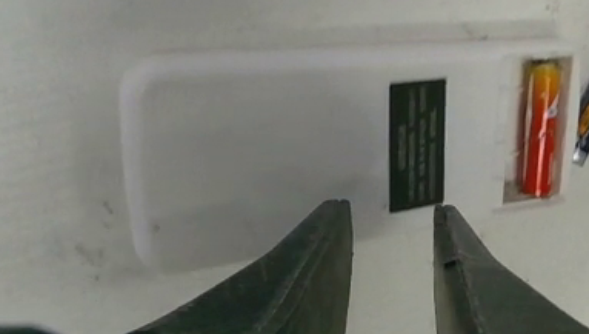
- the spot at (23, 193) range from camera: 0.175 m.
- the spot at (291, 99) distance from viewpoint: 0.167 m.
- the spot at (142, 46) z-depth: 0.171 m.
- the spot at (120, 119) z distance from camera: 0.172 m.
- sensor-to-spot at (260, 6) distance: 0.176 m.
